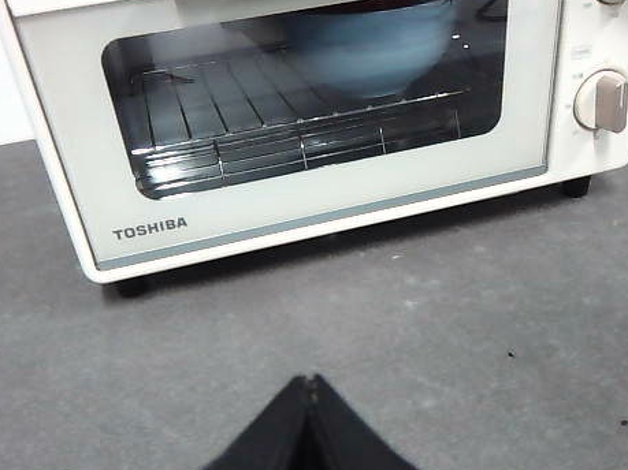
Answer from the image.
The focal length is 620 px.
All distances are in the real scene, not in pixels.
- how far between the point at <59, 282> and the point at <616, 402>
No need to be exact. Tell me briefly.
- About 348 millimetres.
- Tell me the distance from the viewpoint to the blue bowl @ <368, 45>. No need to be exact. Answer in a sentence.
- The camera is 351 millimetres from the blue bowl @ <368, 45>.
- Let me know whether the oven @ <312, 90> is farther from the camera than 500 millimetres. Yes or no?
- no
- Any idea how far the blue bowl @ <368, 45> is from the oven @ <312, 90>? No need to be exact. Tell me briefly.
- Close to 39 millimetres.
